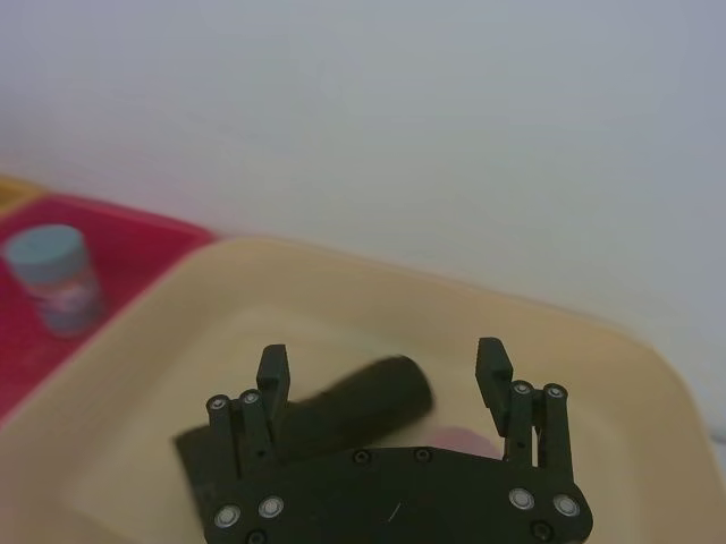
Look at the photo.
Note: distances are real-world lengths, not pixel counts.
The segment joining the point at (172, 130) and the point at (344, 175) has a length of 13.9 cm.
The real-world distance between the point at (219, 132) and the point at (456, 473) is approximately 29.1 cm.
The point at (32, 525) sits 22.0 cm from the camera.
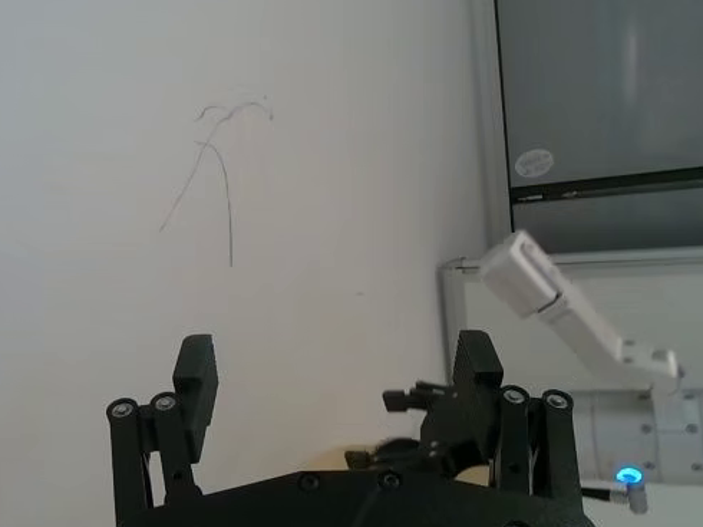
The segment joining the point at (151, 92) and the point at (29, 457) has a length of 26.7 cm.
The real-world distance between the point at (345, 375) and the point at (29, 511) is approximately 39.7 cm.
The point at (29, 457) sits 33.4 cm from the camera.
